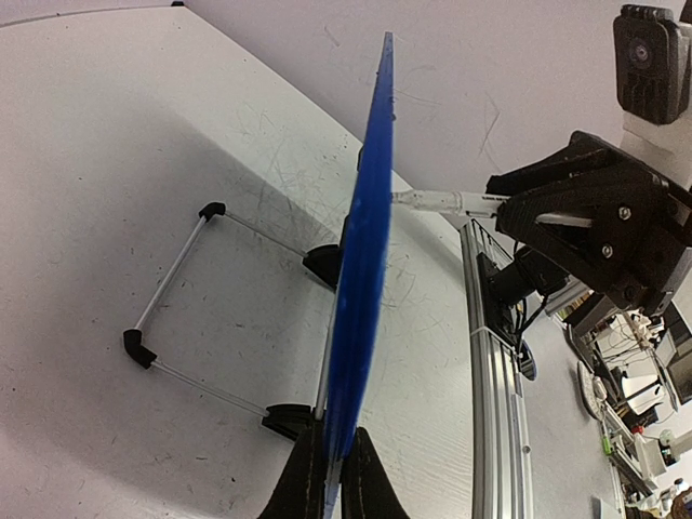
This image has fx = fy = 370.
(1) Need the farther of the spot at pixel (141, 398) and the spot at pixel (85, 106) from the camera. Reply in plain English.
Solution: For the spot at pixel (141, 398) versus the spot at pixel (85, 106), the deeper object is the spot at pixel (85, 106).
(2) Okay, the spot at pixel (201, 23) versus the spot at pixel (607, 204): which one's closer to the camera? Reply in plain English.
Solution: Between the spot at pixel (201, 23) and the spot at pixel (607, 204), the one closer to the camera is the spot at pixel (607, 204).
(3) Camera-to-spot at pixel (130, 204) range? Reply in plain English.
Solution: The z-distance from the camera to the spot at pixel (130, 204) is 256 millimeters.
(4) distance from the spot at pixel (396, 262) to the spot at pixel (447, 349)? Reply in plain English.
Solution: The segment joining the spot at pixel (396, 262) and the spot at pixel (447, 349) has a length of 129 millimeters.
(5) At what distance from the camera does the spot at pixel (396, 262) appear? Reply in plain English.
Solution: The spot at pixel (396, 262) appears at a camera distance of 470 millimeters.
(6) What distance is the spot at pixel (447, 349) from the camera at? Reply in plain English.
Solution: The spot at pixel (447, 349) appears at a camera distance of 424 millimeters.
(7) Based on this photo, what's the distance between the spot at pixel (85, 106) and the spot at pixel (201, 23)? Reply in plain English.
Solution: The actual distance between the spot at pixel (85, 106) and the spot at pixel (201, 23) is close to 410 millimeters.
